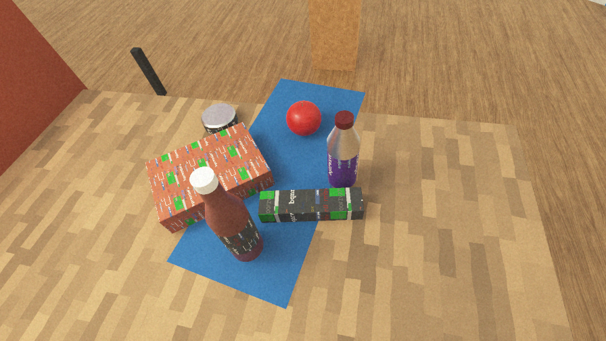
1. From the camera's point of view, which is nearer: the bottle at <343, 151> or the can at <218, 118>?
the bottle
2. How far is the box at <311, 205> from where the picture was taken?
about 537 millimeters
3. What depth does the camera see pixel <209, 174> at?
about 354 millimeters
